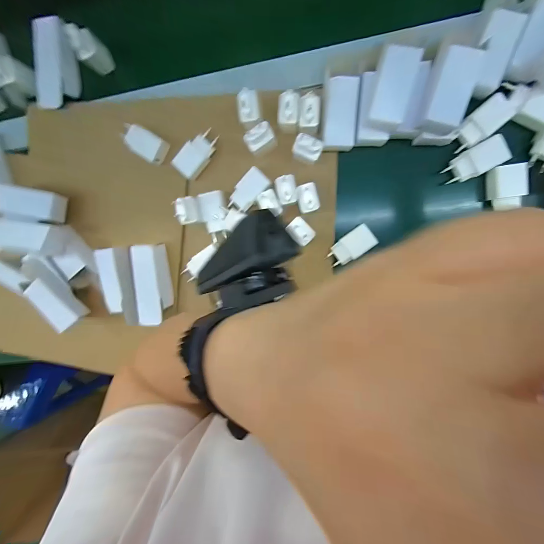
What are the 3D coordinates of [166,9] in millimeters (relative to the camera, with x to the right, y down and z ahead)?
(-220, -548, 566)

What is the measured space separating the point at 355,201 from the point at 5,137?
2.052ft

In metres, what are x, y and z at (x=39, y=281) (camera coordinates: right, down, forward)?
(-0.371, 0.015, 0.433)

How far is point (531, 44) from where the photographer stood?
1.134 ft

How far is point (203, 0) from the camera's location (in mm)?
600

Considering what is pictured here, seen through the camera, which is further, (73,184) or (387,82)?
(73,184)

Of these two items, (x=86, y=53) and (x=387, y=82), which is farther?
(x=86, y=53)

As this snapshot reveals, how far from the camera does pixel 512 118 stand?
0.371 metres

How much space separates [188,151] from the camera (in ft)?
1.395

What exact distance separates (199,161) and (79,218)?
248 mm

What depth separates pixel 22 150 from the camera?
48.7 cm

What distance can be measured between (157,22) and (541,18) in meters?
0.652

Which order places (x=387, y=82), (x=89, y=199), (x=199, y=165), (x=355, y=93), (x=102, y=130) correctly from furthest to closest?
(x=102, y=130), (x=89, y=199), (x=199, y=165), (x=355, y=93), (x=387, y=82)

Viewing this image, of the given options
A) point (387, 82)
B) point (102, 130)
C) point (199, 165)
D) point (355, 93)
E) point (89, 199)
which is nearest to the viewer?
point (387, 82)

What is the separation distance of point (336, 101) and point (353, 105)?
25mm

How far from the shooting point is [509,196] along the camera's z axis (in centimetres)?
38.1

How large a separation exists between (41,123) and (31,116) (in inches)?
0.92

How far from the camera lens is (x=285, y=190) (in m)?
0.367

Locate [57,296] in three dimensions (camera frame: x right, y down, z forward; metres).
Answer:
(-0.352, 0.041, 0.444)

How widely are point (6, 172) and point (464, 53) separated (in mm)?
731

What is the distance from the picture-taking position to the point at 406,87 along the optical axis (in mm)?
337

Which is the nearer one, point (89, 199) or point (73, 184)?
point (89, 199)

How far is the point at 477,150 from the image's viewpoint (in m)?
0.380
